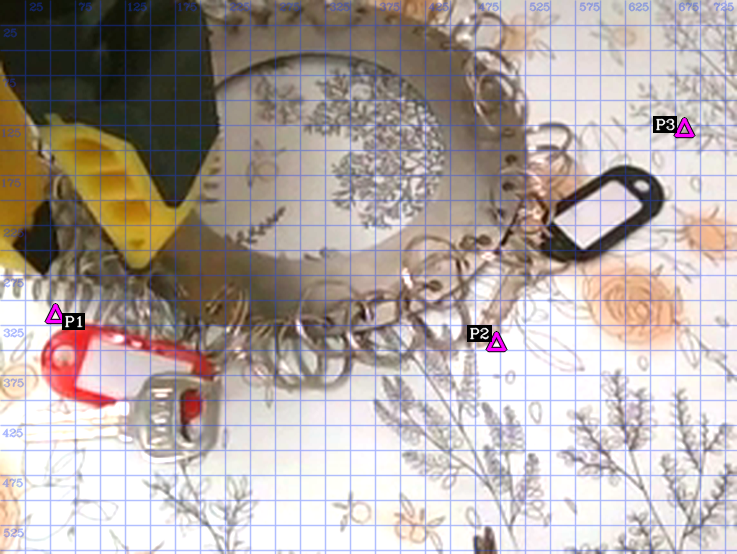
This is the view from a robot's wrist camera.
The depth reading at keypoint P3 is 34.2 cm.
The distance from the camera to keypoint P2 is 30.0 cm.
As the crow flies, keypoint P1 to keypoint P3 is 21.4 cm.
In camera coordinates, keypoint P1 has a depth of 30.9 cm.
